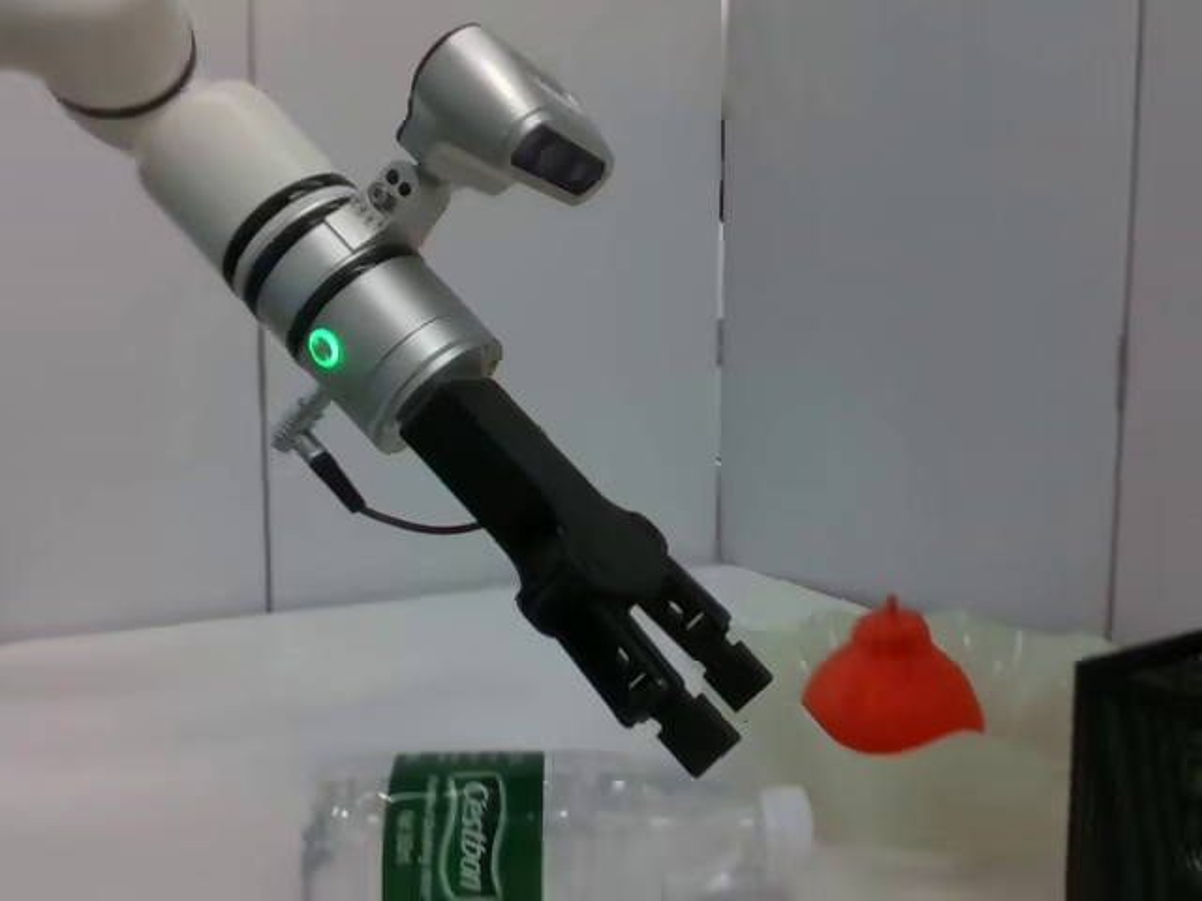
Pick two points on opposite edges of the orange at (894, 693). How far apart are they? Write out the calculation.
Real size ≈ 6.8 cm
Opposite edges: (833, 739), (946, 655)
Apparent size = √((946 − 833)² + (739 − 655)²) = 141 px
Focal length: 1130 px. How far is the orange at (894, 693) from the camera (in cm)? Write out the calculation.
Distance from the camera = focal length × real size ÷ apparent size = 1130 × 6.8 ÷ 141 = 54.5 cm
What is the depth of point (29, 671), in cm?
72.8
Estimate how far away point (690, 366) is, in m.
1.03
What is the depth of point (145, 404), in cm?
82.7
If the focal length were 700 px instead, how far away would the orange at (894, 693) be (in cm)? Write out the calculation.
Distance from the camera = focal length × real size ÷ apparent size = 700 × 6.8 ÷ 141 = 33.8 cm
